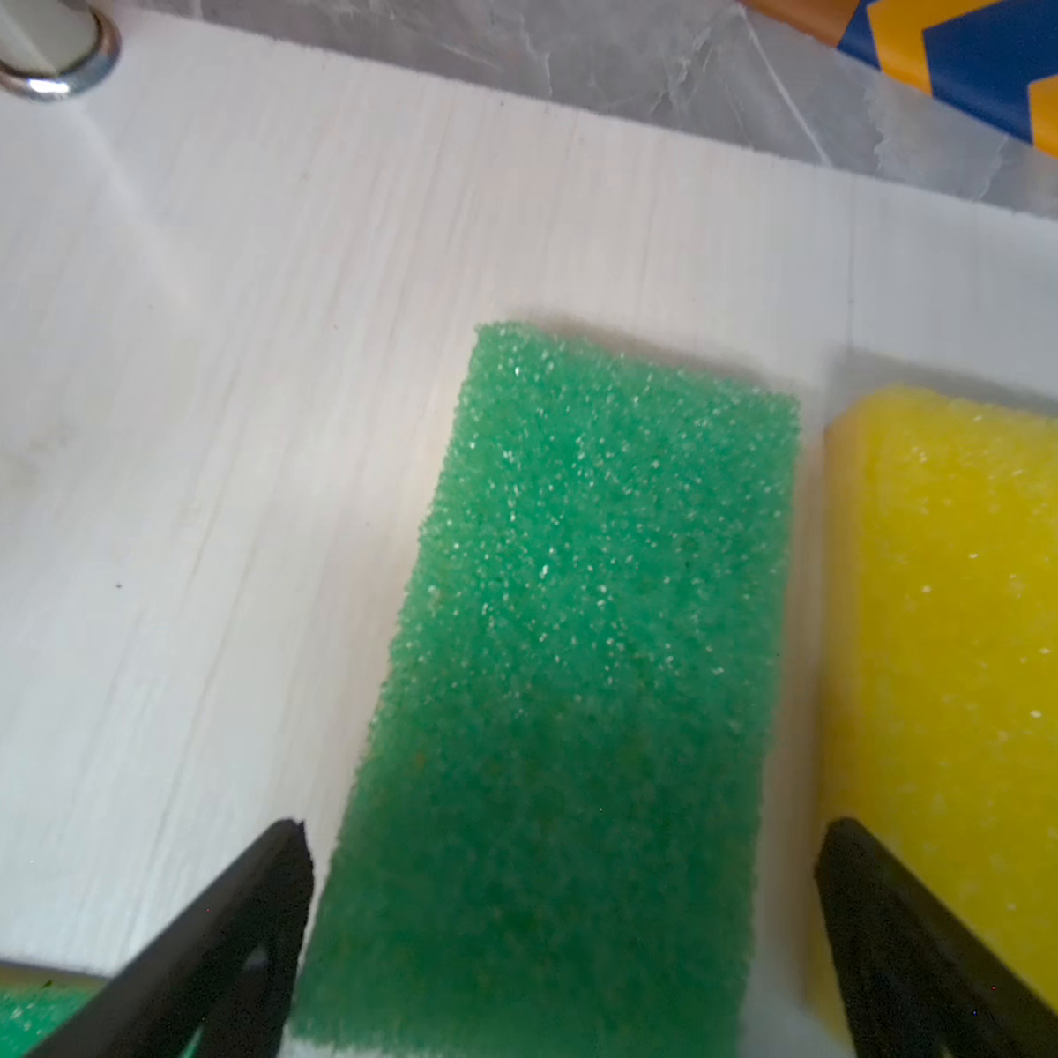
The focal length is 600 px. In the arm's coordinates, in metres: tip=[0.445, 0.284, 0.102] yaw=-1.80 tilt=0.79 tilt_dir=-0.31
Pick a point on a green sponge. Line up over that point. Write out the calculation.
Green sponge: at (572, 642)
Going straight down, the gripper lands at: (567, 852)
Gap right in the image ≈ 0.001 m
Gap up in the image ≈ 0.031 m
Image right, in the arm's axes = (cos(yaw), sin(yaw)) = (cos(-1.80), sin(-1.80)) = (-0.227, -0.974)
Image up, in the arm's axes = (-sin(yaw), cos(yaw)) = (0.974, -0.227)
Move = gap right * image right + gap up * image up = 0.001 * (-0.227, -0.974) + 0.031 * (0.974, -0.227) = (0.030, -0.008) m
Goal = tip + move = (0.445, 0.284) + (0.030, -0.008) = (0.475, 0.276) m
Length of the move = sqrt(0.030^2 + (-0.008)^2) = 0.031 m
Already lined up (within 0.02 m)? 0.031 >= 0.02, so no
